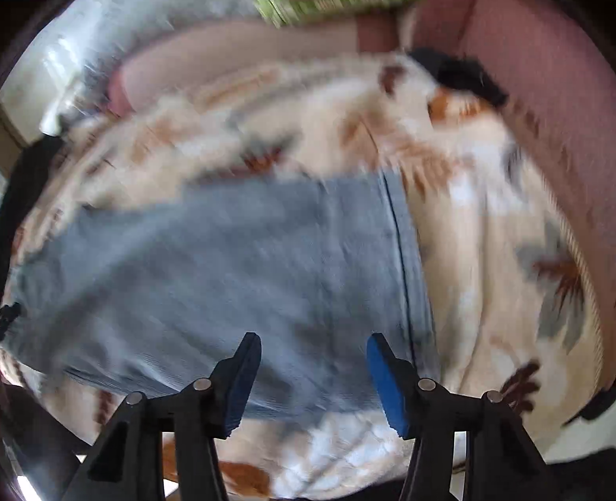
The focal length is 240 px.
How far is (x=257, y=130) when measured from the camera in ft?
0.89

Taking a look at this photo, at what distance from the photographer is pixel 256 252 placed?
6.81 inches

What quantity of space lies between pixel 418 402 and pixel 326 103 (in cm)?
30.2

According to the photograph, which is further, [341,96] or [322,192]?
[341,96]

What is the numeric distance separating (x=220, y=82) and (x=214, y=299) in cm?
48.4

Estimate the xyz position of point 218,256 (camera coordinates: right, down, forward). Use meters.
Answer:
(-0.069, 0.004, 0.177)

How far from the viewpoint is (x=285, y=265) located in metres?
0.16

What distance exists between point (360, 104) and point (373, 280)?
0.23 m

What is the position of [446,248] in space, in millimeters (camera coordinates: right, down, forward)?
(104, -3, 163)

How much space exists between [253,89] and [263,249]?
0.33 metres

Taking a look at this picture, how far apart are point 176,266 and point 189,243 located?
0.02m

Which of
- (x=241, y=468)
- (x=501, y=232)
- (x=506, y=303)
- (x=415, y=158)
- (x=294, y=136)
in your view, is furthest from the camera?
(x=294, y=136)

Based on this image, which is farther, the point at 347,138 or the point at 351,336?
the point at 347,138

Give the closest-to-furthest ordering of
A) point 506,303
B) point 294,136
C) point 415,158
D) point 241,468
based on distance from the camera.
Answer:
1. point 241,468
2. point 506,303
3. point 415,158
4. point 294,136

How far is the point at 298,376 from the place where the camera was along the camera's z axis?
130 millimetres

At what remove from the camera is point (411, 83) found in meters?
0.31

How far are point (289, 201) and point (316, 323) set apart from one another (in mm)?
97

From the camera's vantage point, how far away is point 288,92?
313mm

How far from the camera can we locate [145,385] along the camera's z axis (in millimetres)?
132

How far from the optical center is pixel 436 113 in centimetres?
25.9

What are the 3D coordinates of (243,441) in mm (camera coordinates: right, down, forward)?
(-44, 125, 121)

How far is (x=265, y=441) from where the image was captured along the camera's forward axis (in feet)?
0.39

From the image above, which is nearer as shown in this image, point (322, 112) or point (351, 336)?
point (351, 336)
